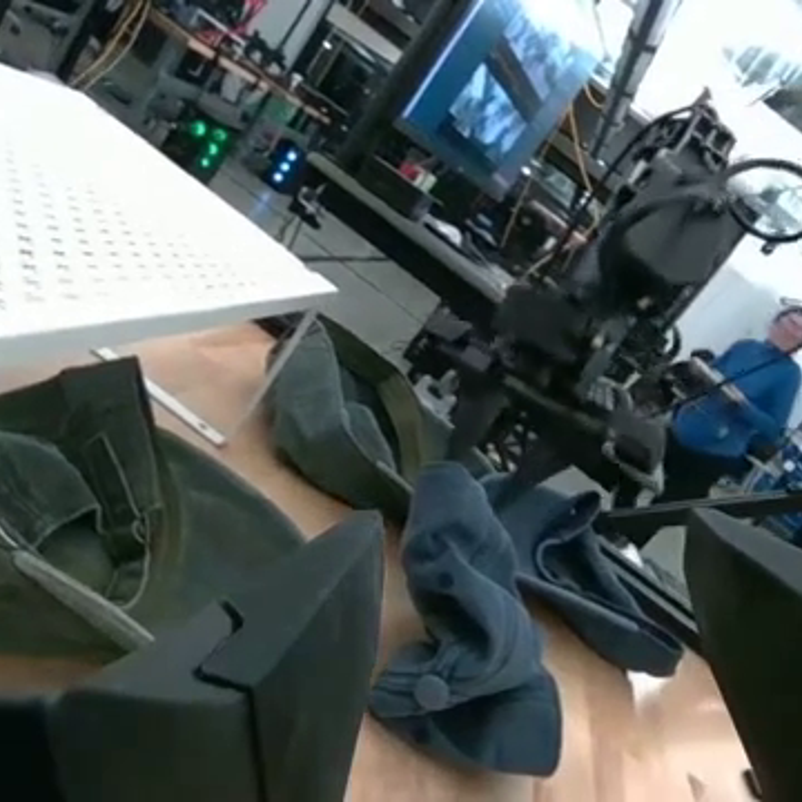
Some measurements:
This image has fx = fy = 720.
I want to know how far the fabric at column 81, row 531 is from the camera. Use millimeters.
325 millimetres

The fabric at column 81, row 531 sideways from the fingers: how far (millimeters)?
left: 184 millimetres

